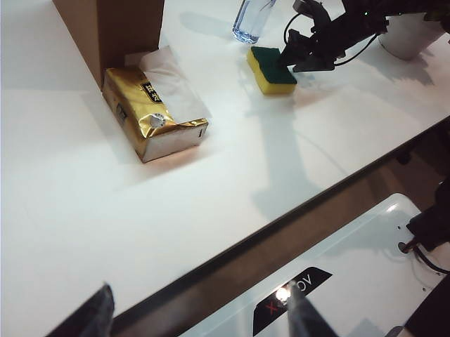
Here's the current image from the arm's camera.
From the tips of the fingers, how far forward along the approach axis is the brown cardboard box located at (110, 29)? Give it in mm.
393 millimetres
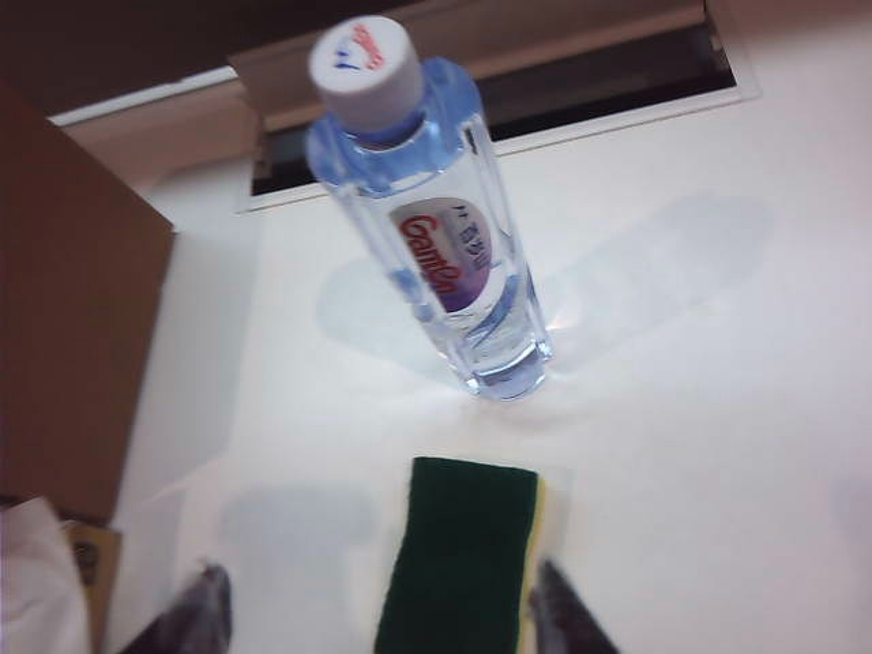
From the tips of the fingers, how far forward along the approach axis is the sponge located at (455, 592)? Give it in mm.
133 millimetres
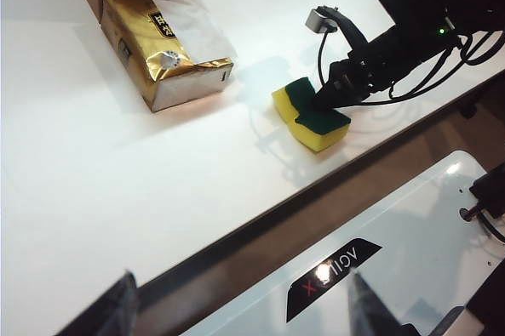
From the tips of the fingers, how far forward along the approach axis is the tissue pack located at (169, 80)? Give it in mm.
330 millimetres
